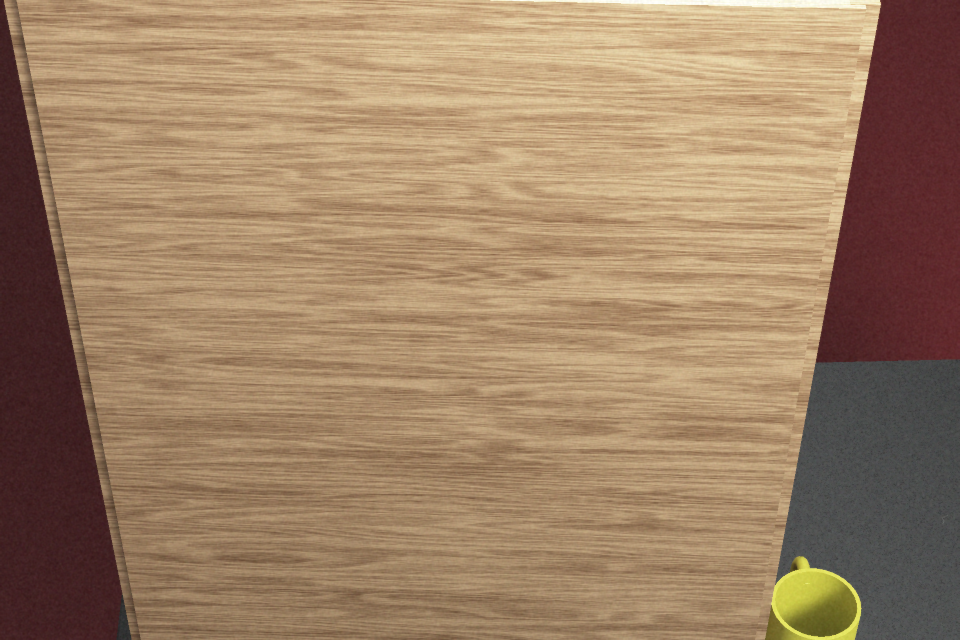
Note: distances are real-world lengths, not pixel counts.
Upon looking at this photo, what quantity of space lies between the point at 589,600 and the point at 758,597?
0.126 m

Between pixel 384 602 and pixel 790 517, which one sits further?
pixel 790 517

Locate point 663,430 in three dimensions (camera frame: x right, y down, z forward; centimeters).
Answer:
(12.5, 7.6, 131.3)

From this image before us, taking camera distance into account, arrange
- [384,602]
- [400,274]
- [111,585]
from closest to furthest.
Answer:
1. [400,274]
2. [384,602]
3. [111,585]

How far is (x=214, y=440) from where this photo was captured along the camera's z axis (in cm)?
133.4

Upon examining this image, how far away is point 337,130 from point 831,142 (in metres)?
0.292

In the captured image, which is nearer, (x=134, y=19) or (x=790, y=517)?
(x=134, y=19)

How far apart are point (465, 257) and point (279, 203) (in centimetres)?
12.2

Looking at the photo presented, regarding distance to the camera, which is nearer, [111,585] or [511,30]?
[511,30]

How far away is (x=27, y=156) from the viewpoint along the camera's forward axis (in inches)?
117.66

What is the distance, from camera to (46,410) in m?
2.601

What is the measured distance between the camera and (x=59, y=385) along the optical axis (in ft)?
8.645

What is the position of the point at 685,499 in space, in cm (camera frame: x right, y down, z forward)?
(14.6, 12.7, 136.2)

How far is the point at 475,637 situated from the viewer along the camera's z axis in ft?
4.866

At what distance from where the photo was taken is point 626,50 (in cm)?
109.2

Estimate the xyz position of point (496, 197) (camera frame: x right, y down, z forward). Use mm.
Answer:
(10, -75, 1172)

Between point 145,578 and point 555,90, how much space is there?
55.1 centimetres

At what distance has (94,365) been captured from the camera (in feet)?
4.217

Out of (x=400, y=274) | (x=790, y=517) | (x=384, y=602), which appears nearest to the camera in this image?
(x=400, y=274)

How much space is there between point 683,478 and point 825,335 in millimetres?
1414

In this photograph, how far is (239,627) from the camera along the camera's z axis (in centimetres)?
148.3

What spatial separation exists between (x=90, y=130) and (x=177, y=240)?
97mm

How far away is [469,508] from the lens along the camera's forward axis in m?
1.376
